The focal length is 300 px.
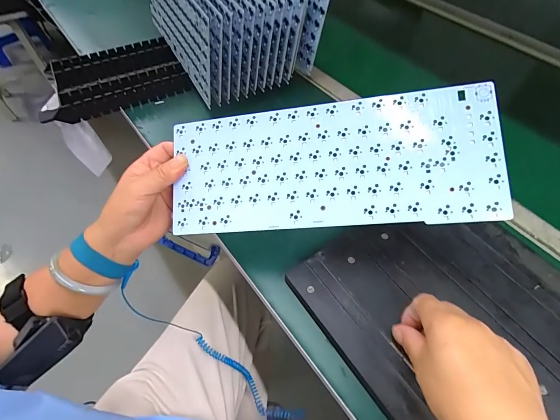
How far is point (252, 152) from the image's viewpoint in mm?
309

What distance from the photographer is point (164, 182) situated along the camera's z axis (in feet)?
1.017

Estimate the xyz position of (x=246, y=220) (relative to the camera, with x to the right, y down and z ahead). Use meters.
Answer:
(-0.033, 0.010, 0.298)

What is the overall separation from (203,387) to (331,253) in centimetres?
31.0

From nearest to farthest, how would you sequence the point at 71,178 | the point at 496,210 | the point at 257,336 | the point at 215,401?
the point at 496,210, the point at 215,401, the point at 257,336, the point at 71,178

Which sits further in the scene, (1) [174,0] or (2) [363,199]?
(1) [174,0]

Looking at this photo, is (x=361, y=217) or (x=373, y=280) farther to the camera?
(x=373, y=280)

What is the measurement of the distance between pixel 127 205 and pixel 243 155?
12.4 centimetres

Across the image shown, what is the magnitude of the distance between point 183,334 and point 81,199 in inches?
66.91

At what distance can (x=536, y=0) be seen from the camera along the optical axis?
130.2cm

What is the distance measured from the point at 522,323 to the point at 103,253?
427mm

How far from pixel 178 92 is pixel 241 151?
28.9cm

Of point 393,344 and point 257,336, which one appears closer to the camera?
point 393,344

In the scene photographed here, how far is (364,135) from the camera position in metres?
0.286

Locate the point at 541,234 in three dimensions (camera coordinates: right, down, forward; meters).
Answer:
(0.324, 0.031, 0.374)

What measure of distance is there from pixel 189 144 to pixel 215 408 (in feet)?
1.290

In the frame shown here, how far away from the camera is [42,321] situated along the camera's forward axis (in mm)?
290

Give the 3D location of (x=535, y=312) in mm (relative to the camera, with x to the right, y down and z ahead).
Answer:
(258, 104, 305)

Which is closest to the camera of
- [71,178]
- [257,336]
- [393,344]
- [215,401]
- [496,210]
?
[496,210]

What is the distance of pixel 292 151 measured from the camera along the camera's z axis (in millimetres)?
299

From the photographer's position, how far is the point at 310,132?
11.70 inches

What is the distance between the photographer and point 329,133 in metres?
0.294

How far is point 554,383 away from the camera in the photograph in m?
0.272
